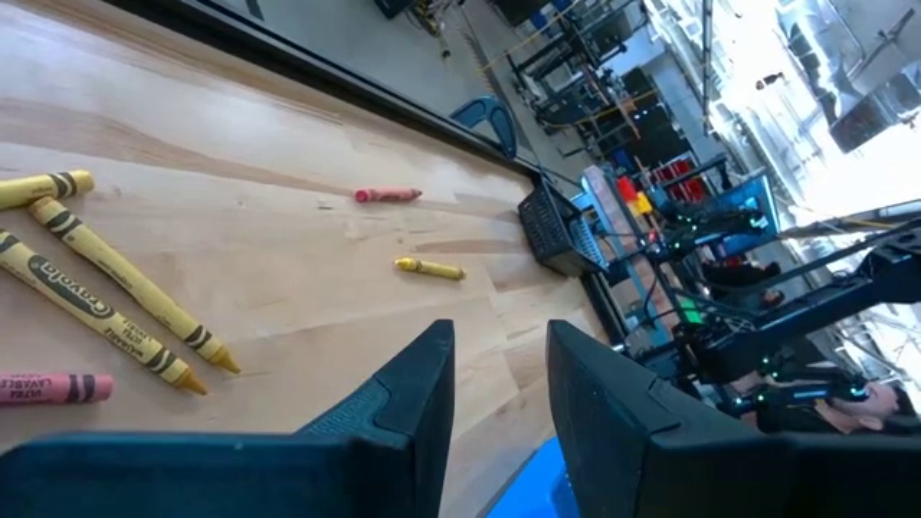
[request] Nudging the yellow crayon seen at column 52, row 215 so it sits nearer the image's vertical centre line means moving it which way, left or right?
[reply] right
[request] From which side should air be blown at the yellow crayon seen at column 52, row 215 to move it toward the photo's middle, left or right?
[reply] left
